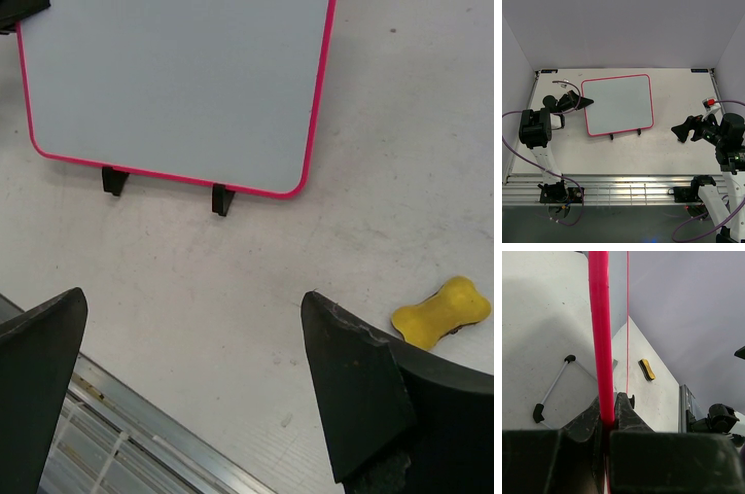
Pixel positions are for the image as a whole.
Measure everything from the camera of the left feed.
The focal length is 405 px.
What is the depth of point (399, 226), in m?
0.383
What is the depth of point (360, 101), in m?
0.434
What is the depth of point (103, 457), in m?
0.417
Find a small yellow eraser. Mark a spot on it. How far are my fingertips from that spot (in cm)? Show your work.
Where the fingertips would meet: pixel (193, 298), depth ~ 14.9 cm
Small yellow eraser: pixel (441, 314), depth ~ 33.3 cm
Ahead = object depth - fingertip depth = 33.3 - 14.9 = 18.4 cm
Right of the fingertips ~ 19.9 cm
Down from the fingertips ~ 3.4 cm
Distance = sqrt(ahead**2 + right**2 + down**2) = sqrt(18.4**2 + 19.9**2 + 3.4**2) = 27.3 cm
